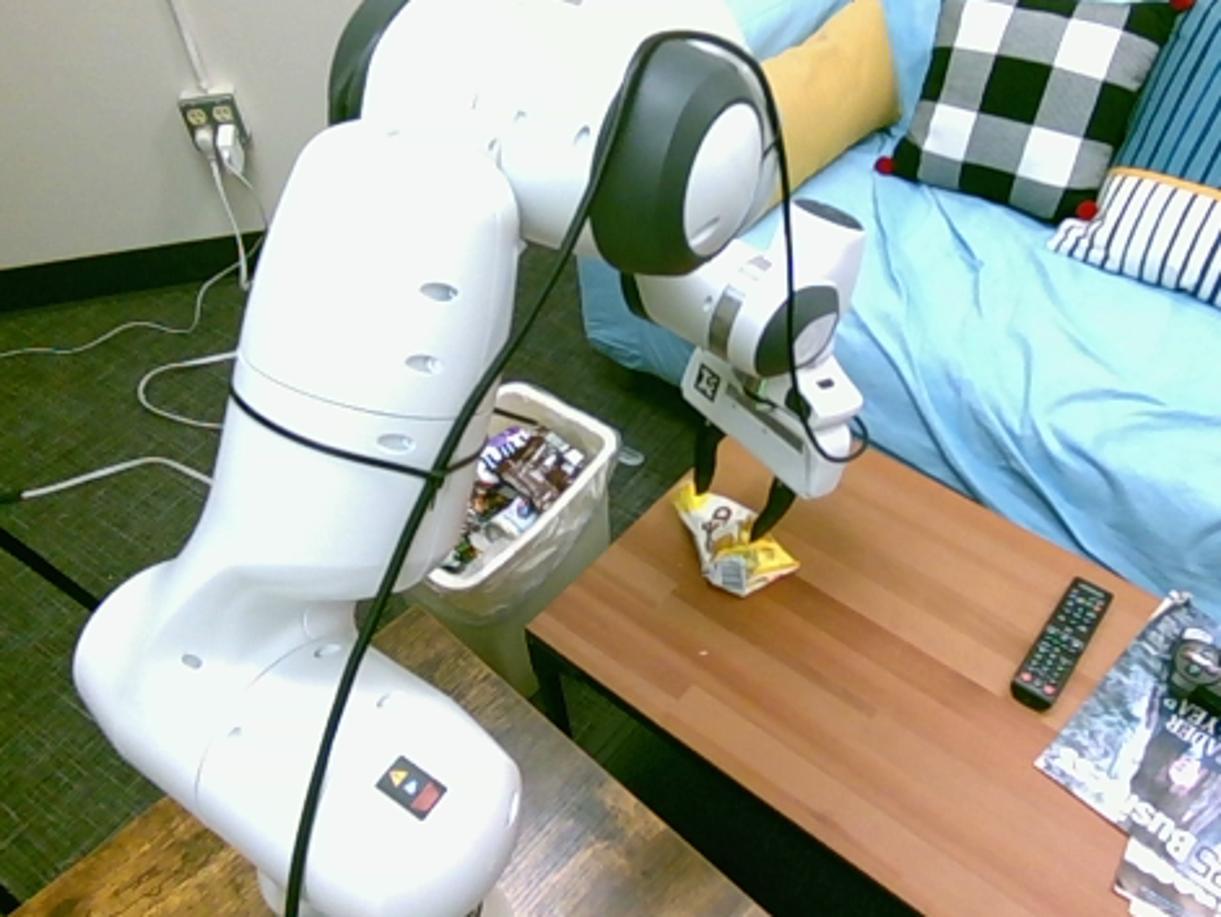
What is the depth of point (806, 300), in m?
0.817
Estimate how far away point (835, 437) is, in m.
0.934
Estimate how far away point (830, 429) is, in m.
0.933
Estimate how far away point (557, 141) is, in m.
0.434
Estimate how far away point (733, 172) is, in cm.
44.2
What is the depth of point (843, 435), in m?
0.941
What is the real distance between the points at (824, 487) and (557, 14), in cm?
58.4
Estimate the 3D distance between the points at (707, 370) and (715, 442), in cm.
7.8
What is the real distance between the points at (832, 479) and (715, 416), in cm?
14.5
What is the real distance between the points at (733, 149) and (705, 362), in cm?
59.0
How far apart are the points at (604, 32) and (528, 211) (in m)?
0.083
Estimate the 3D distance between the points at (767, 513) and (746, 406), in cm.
10.9
